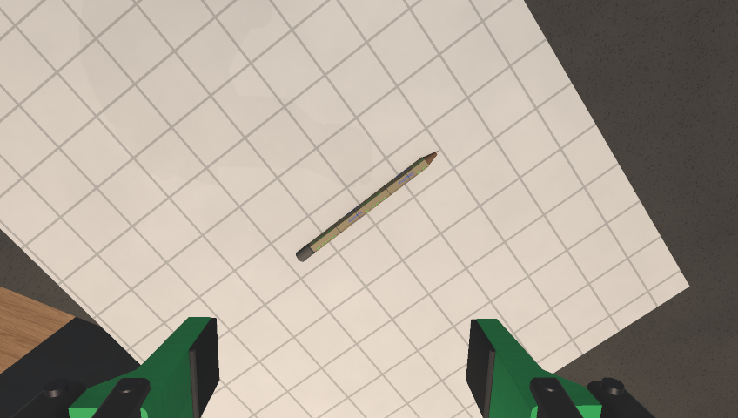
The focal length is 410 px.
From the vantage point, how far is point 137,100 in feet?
1.010

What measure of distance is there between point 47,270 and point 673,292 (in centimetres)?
53.5

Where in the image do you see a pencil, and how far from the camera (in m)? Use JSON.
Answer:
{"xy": [365, 206], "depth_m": 0.326}

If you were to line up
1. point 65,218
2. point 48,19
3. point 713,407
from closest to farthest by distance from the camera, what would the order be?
point 48,19 → point 65,218 → point 713,407

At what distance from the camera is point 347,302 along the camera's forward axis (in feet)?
1.162

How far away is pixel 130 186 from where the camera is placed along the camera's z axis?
32.3 cm

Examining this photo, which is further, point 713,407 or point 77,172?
point 713,407

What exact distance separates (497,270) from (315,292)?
0.157 m

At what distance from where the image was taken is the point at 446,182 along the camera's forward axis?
13.11 inches

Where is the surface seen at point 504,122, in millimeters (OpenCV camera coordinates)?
(107, -68, 323)

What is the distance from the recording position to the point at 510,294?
35.9 centimetres

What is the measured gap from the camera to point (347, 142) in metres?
0.322

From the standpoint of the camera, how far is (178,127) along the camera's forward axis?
314 millimetres

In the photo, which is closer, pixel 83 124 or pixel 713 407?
pixel 83 124

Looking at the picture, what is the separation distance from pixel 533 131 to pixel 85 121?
34.5cm

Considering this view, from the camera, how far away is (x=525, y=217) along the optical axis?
0.343m

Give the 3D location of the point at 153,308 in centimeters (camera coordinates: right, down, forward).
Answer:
(-18.2, 8.4, 34.8)

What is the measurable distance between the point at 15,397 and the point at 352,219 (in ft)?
1.989
